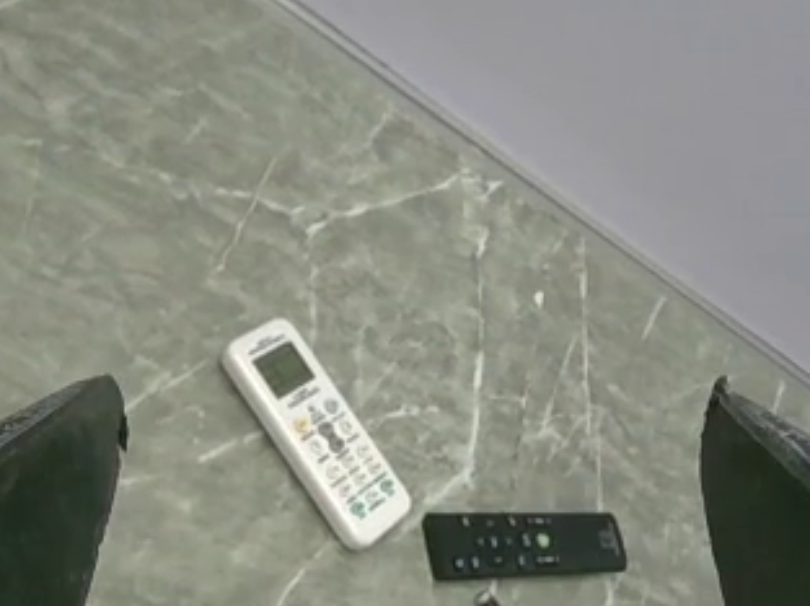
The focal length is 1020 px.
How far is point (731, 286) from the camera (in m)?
0.888
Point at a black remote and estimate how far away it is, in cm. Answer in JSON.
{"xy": [570, 542], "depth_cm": 63.7}
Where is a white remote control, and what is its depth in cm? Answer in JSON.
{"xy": [273, 366], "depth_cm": 55.4}
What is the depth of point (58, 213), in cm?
54.3
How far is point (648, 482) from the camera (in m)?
0.731
